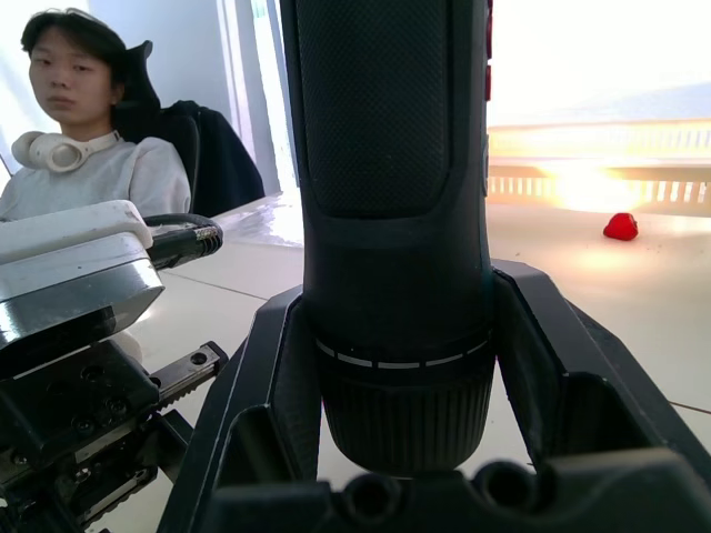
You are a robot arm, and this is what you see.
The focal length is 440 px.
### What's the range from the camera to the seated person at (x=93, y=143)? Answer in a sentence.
From the viewpoint of this photo, the seated person at (x=93, y=143) is 0.956 meters away.

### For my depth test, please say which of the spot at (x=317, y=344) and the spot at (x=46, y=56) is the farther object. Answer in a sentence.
Between the spot at (x=46, y=56) and the spot at (x=317, y=344), the one that lies farther from the camera is the spot at (x=46, y=56).

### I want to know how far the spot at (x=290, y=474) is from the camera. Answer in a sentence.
In camera coordinates, the spot at (x=290, y=474) has a depth of 0.065 meters.

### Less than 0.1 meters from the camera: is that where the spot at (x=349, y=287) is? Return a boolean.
True

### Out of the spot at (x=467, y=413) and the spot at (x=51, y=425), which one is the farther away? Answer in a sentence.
In this photo, of the spot at (x=467, y=413) and the spot at (x=51, y=425), the more distant one is the spot at (x=51, y=425).

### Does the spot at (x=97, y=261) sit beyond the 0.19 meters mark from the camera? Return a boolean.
False

